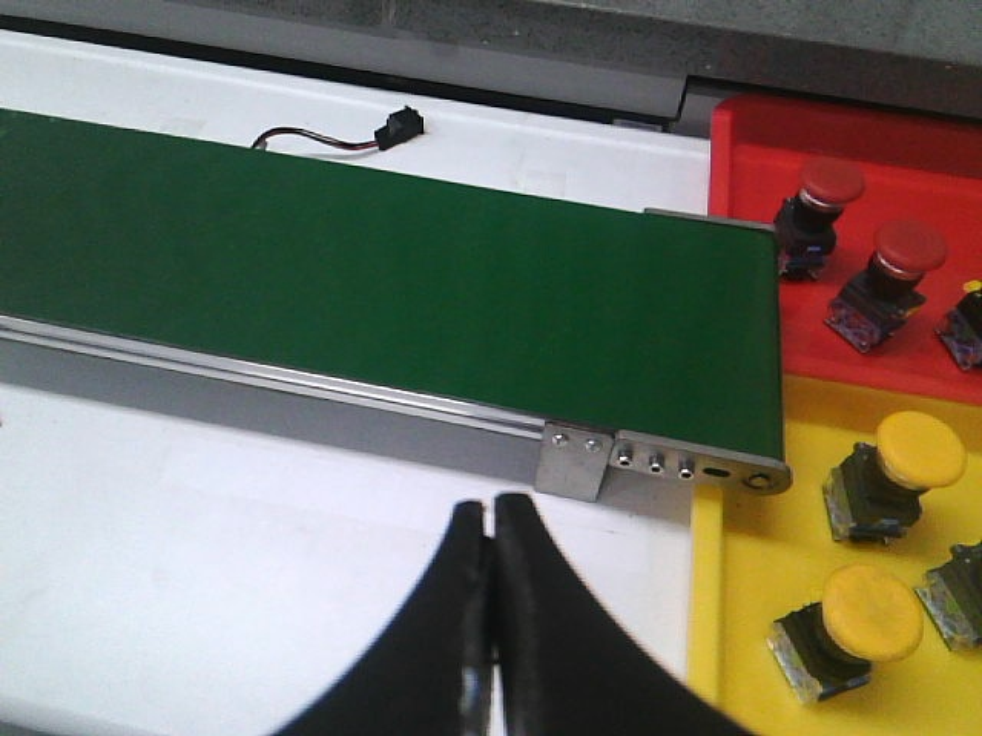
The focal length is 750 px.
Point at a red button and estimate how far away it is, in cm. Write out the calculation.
Position in the image: (833, 183)
Endpoints: (802, 176), (864, 187)
Apparent size = sqrt((864 - 802)**2 + (187 - 176)**2) = 63 px
Physical size ~ 3.5 cm
Depth = focal length * physical size / apparent size = 750 * 3.5 / 63 = 41.7 cm
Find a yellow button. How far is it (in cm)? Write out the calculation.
Position in the image: (870, 612)
Endpoints: (823, 613), (921, 613)
Apparent size = 921 - 823 = 98 px
Physical size ~ 3.7 cm
Depth = focal length * physical size / apparent size = 750 * 3.7 / 98 = 28.3 cm
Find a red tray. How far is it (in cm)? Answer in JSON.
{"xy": [918, 161], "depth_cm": 56.3}
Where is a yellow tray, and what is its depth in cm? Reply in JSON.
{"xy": [764, 552], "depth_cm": 39.0}
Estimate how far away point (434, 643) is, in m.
0.075
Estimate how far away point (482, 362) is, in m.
0.372
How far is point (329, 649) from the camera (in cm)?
35.7
